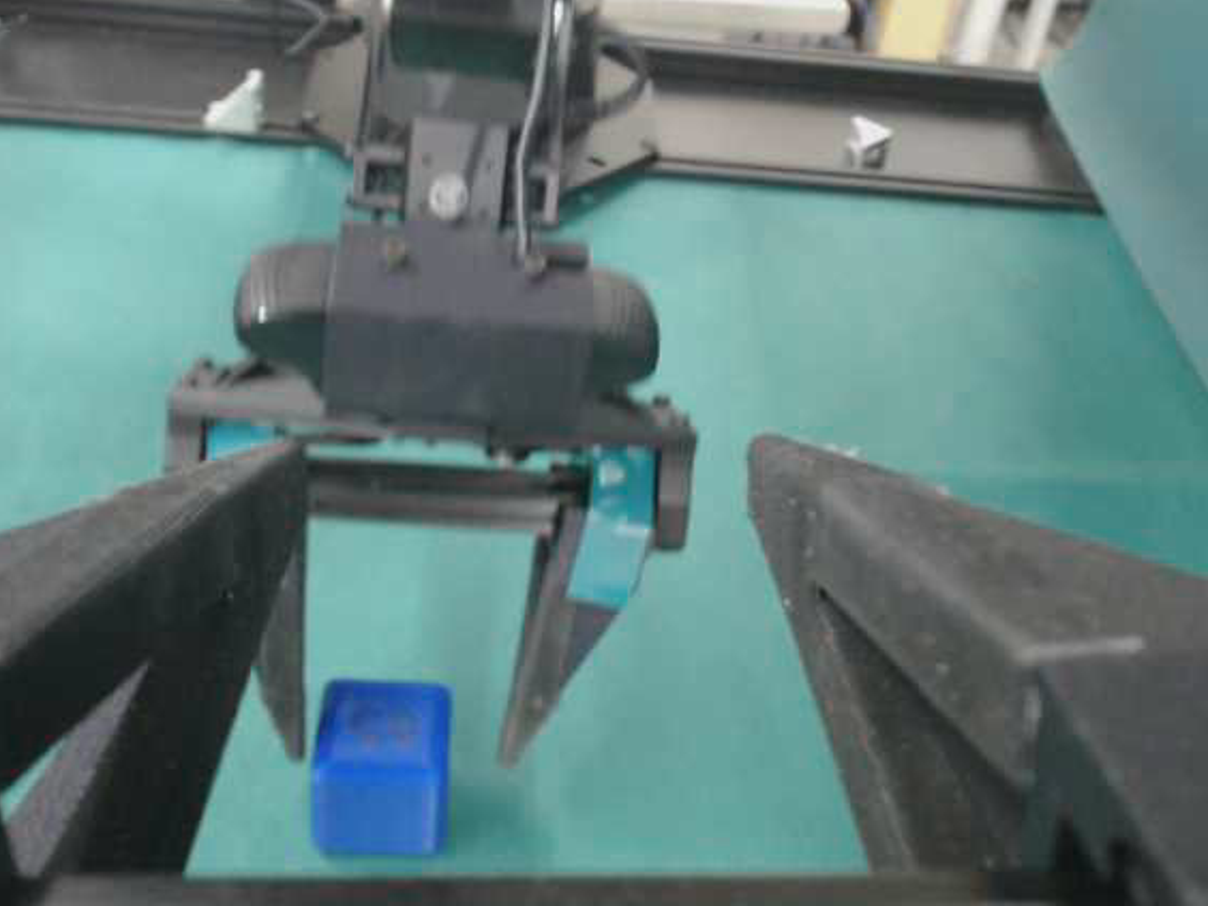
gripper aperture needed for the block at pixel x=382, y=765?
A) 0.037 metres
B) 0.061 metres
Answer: A
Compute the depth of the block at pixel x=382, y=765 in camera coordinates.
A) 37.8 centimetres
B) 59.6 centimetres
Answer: A
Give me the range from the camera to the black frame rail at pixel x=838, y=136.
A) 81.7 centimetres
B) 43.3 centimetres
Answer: A
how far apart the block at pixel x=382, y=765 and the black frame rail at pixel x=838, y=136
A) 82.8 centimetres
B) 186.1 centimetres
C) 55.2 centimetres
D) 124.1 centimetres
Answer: C
